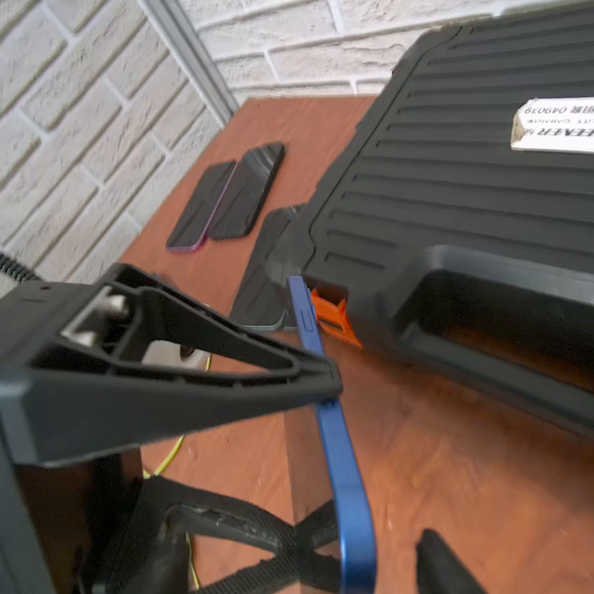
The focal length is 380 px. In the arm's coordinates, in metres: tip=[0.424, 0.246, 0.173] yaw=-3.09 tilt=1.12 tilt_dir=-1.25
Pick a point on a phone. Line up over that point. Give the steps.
Phone: at (336, 451)
Where the gripper would land: (402, 577)
Gap right in the picture ≈ 0.010 m, ignoring height (the point only appears left of the landing spot because of the viewpoint)
Gap up in the picture ≈ 0.023 m
Picture right, in the arm's axes = (cos(yaw), sin(yaw)) = (cos(-3.09), sin(-3.09)) = (-0.999, -0.052)
Picture up, in the arm's axes = (-sin(yaw), cos(yaw)) = (0.052, -0.999)
Move = gap right × picture right + gap up × picture up = 0.010 × (-0.999, -0.052) + 0.023 × (0.052, -0.999) = (-0.009, -0.023) m
Goal = tip + move = (0.424, 0.246) + (-0.009, -0.023) = (0.415, 0.223) m
Distance to move = √((-0.009)² + (-0.023)²) = 0.025 m
Lined up before the move (within 0.02 m)? 0.025 ≥ 0.02, so no
